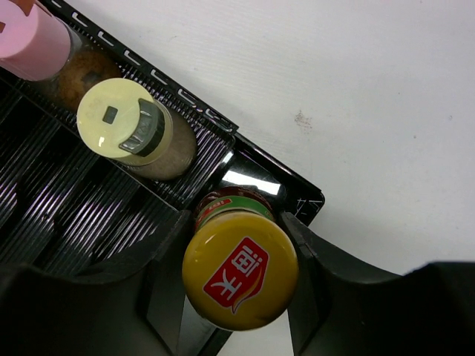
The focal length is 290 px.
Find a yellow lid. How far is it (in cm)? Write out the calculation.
Pixel: (240, 272)
Endpoints: (208, 319), (273, 222)
Span in the image = √((273 − 208)² + (319 − 222)²) = 117 px
Real span ≈ 3.2 cm
Distance from the camera = focal length × real span / span in the image = 290 × 3.2 / 117 = 7.9 cm
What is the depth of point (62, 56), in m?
0.191
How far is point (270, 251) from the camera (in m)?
0.081
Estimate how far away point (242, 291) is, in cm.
7.9
